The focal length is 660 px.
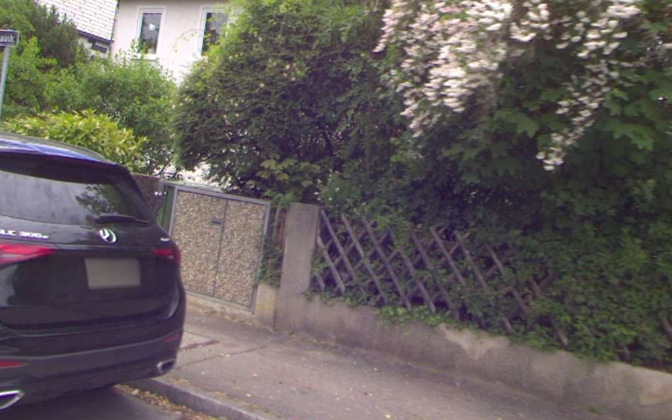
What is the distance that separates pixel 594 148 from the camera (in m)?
4.56

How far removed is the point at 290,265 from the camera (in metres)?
6.31

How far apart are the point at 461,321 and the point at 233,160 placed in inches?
110

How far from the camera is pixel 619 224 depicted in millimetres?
5148

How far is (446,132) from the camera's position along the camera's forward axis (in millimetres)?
5283

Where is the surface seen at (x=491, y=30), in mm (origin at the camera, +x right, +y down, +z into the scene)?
(858, -957, 3640)

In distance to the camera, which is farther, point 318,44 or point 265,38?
point 265,38

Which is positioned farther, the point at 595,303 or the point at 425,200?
the point at 425,200

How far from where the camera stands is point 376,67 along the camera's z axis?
6158 millimetres

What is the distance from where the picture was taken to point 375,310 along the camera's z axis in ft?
19.4

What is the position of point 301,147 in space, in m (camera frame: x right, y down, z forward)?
(-0.38, -0.65, 7.06)

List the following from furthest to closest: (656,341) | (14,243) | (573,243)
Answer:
(573,243)
(656,341)
(14,243)

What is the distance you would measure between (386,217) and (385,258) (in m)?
0.40

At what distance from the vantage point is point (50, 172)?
11.2 ft

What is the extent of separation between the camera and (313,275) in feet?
20.3

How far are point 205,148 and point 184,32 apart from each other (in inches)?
559

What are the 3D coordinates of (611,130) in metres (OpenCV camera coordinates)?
(1.75, -0.49, 4.24)

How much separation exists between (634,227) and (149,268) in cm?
384

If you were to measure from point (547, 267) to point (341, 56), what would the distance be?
2.58m

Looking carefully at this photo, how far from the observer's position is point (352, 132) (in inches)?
289

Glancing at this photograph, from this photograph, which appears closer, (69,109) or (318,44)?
(318,44)

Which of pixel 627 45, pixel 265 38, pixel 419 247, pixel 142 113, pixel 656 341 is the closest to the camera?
pixel 627 45

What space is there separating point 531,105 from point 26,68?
10.6 m
